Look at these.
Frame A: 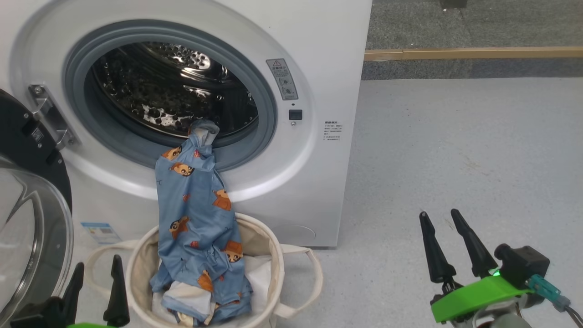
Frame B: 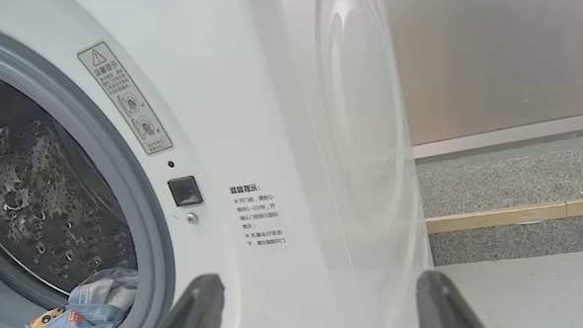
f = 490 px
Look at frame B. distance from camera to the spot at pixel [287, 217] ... 332 millimeters
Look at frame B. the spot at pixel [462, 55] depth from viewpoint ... 1171 millimeters
